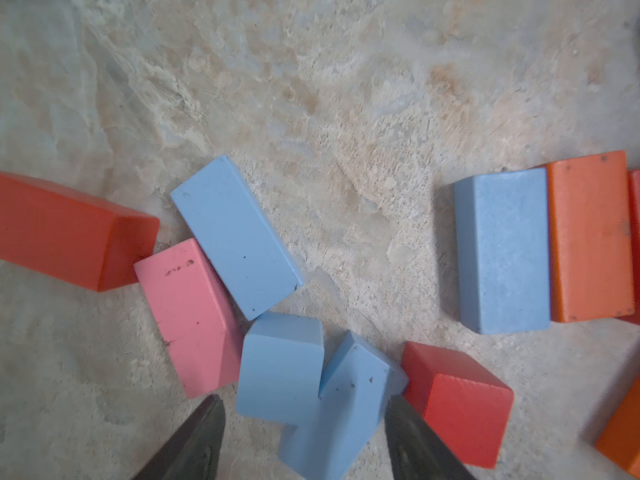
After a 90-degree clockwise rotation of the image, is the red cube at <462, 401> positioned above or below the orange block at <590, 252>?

above

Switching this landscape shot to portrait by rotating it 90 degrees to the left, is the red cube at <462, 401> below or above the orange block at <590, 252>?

below

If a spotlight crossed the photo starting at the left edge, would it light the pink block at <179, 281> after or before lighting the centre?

before

